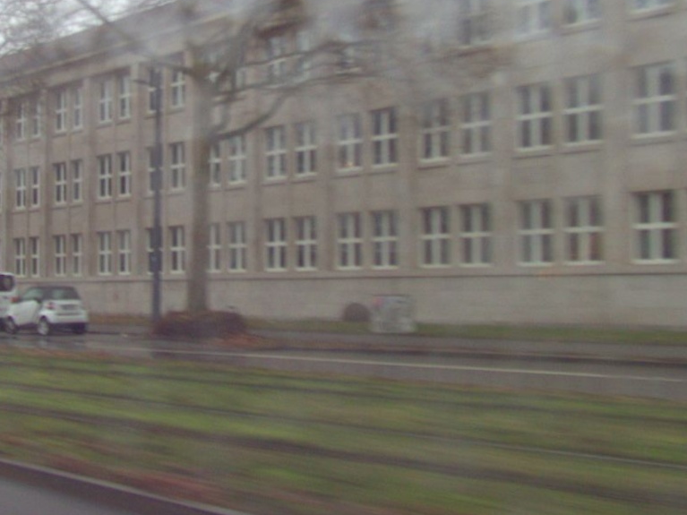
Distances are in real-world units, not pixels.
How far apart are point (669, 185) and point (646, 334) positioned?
5188 millimetres

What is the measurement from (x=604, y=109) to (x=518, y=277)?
530cm

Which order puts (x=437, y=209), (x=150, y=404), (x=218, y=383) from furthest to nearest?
(x=437, y=209) > (x=218, y=383) > (x=150, y=404)

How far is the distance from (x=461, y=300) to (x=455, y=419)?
21.6 metres

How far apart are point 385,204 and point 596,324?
26.1ft

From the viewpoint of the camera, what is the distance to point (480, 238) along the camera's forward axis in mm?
30598

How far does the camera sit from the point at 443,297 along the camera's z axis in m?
30.7

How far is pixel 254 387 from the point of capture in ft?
38.5

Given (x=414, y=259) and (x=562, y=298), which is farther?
(x=414, y=259)

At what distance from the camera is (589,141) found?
2892 cm

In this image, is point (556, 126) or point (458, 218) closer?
point (556, 126)

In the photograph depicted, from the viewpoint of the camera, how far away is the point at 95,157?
40.7 metres

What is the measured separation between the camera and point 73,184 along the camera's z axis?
4179cm

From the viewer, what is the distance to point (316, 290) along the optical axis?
33279 millimetres

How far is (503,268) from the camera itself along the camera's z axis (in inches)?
1166

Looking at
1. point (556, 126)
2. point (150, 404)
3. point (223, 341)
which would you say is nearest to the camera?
point (150, 404)

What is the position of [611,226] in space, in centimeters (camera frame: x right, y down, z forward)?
(734, -85, 2802)

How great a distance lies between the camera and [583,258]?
28808 millimetres

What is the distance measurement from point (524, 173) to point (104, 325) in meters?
15.2

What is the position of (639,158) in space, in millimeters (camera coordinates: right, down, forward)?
(8052, -2721, 27988)

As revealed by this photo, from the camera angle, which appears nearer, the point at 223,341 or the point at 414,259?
the point at 223,341

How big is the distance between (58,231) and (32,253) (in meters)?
2.53

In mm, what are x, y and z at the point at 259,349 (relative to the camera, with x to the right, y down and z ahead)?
(-2047, 2169, 21718)
